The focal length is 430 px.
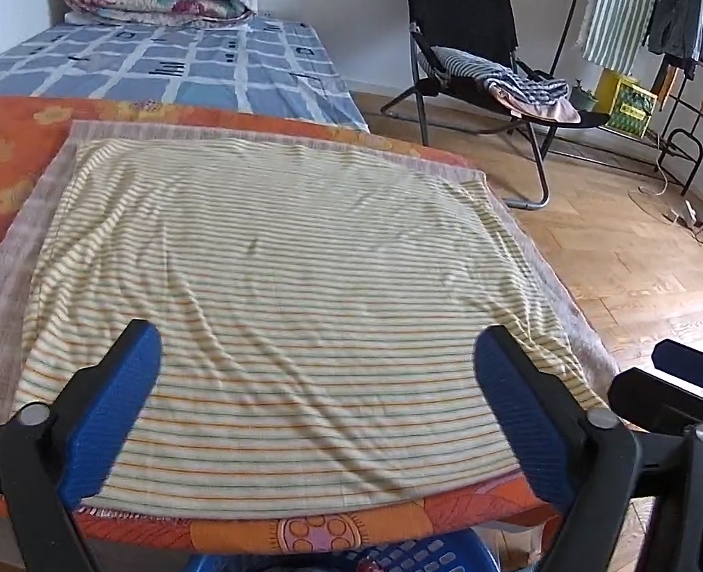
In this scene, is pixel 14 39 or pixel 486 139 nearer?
pixel 14 39

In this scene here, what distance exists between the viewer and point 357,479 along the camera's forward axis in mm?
284

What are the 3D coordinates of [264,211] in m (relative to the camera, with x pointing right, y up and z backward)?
(-0.097, 0.082, -0.466)

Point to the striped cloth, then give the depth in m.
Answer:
[284, 300], 0.381 m

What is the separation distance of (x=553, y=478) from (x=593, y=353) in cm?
43.7

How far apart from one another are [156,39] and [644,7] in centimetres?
223.8

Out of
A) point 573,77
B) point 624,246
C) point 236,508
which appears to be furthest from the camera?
point 573,77

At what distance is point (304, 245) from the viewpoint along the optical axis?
44.3 cm

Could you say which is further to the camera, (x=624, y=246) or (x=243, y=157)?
(x=624, y=246)

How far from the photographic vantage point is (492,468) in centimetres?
31.2

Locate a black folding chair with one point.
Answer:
(474, 45)

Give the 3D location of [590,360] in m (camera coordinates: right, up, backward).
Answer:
(0.271, -0.094, -0.431)

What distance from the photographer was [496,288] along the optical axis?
1.594 ft

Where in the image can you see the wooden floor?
[660,273]

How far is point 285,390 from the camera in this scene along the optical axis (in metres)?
0.314

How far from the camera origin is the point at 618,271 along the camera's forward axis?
1.251 meters

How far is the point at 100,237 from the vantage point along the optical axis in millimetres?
364

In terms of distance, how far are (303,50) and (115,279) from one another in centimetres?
114.8

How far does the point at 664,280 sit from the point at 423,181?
4.187 feet

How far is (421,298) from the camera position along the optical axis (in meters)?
0.437

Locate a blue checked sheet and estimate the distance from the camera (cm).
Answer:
(173, 64), 86.9 cm
